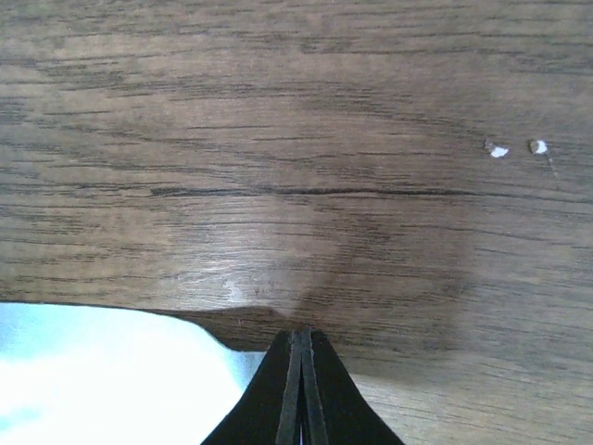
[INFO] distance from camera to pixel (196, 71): 3.3 inches
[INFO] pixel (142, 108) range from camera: 3.5 inches
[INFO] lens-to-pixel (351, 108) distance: 3.1 inches
